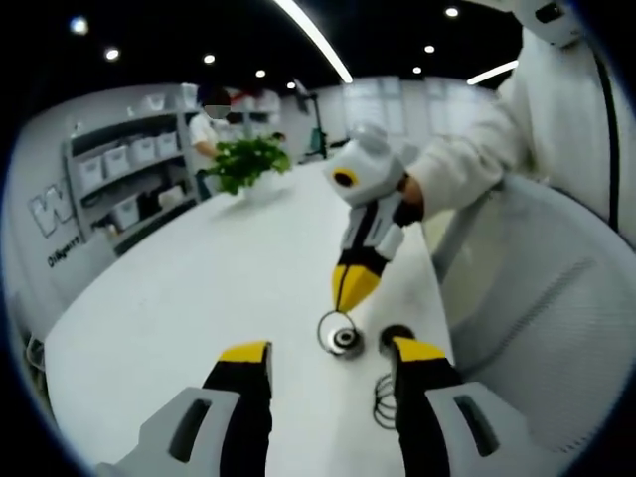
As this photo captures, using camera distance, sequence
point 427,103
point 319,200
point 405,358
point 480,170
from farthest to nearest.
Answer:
point 427,103 > point 319,200 > point 480,170 > point 405,358

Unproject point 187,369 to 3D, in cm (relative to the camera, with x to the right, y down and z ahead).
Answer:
(-19.0, 17.3, 20.5)

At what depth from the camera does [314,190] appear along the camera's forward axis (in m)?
0.888

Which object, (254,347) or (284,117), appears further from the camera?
(284,117)

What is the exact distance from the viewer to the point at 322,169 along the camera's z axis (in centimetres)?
139.9

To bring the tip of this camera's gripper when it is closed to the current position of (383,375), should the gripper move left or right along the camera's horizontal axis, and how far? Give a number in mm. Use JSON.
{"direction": "right", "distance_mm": 58}

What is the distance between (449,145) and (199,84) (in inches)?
151.70

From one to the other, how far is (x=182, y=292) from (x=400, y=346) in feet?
1.435

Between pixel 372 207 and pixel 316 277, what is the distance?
172 mm

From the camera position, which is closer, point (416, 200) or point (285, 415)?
point (285, 415)

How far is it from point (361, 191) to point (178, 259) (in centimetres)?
55.1

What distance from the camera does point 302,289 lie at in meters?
0.335

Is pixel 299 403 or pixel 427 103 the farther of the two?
pixel 427 103

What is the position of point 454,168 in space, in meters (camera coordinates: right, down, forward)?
(0.173, -0.100, 0.231)

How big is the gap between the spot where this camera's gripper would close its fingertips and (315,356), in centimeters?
13.2

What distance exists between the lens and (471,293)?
0.243 metres

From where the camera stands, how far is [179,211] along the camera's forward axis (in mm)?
2286

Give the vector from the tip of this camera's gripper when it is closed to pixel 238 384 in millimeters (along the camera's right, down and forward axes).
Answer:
(-38, -3, -51)

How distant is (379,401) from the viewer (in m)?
0.160

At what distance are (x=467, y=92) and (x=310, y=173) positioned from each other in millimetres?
5094

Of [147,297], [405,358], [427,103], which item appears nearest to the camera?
[405,358]

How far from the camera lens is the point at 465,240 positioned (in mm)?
289

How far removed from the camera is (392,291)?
0.300 metres

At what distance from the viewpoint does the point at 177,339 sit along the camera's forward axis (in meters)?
0.251

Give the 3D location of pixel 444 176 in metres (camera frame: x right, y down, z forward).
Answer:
(0.155, -0.087, 0.233)

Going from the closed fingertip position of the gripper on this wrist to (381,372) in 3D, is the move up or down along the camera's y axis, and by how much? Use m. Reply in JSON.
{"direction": "down", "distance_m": 0.080}

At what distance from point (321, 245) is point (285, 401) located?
12.82 inches
